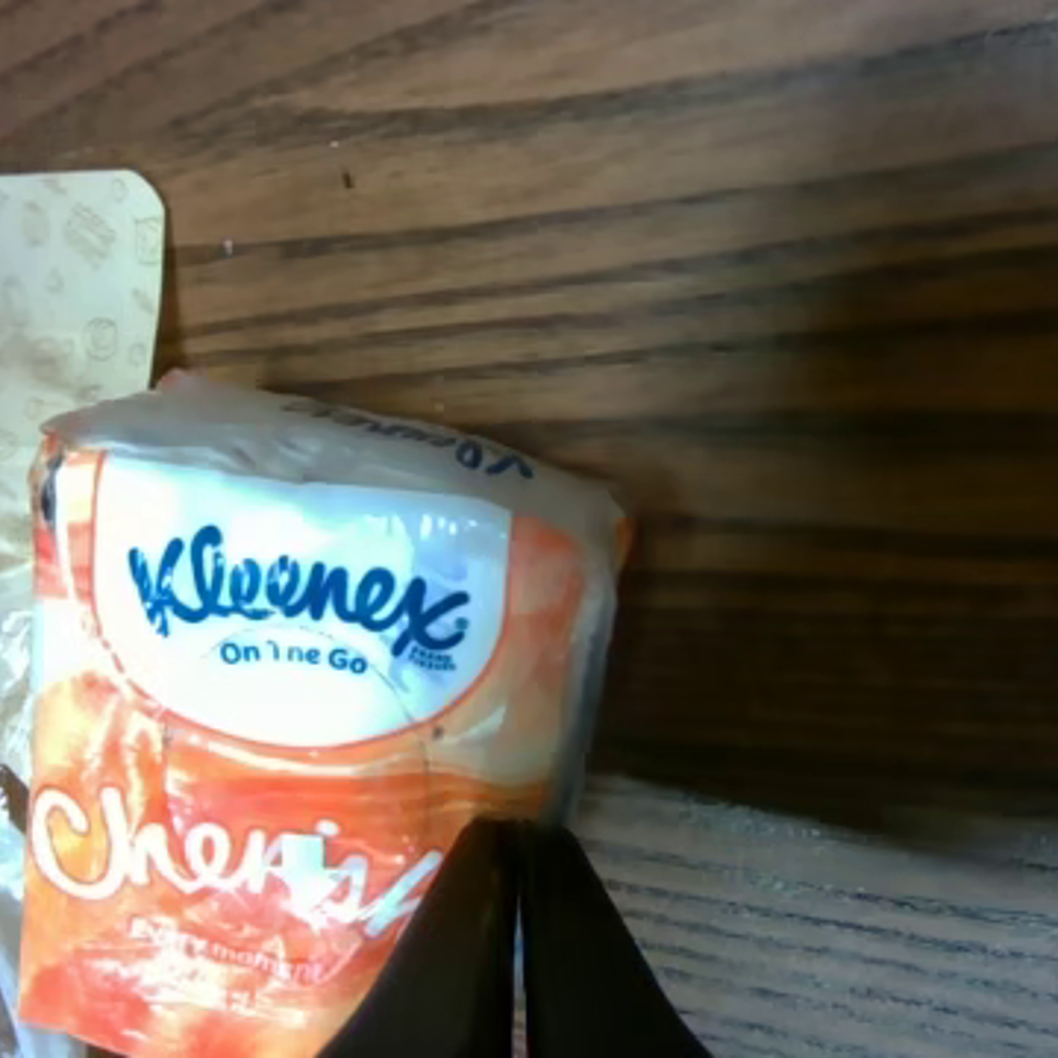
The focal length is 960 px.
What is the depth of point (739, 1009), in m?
0.109
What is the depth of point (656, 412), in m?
0.096
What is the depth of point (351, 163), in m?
0.104
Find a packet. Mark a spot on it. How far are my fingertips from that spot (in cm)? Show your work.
Where the fingertips would meet: at (527, 875), depth ≈ 9.5 cm
Packet: at (324, 574), depth ≈ 8.4 cm
Forward = object depth − fingertip depth = 8.4 − 9.5 = -1.1 cm
Right of the fingertips ≈ -1.8 cm
Down from the fingertips ≈ -3.0 cm
Distance = √(forward² + right² + down²) = √((-1.1)² + (-1.8)² + (-3.0)²) = 3.7 cm
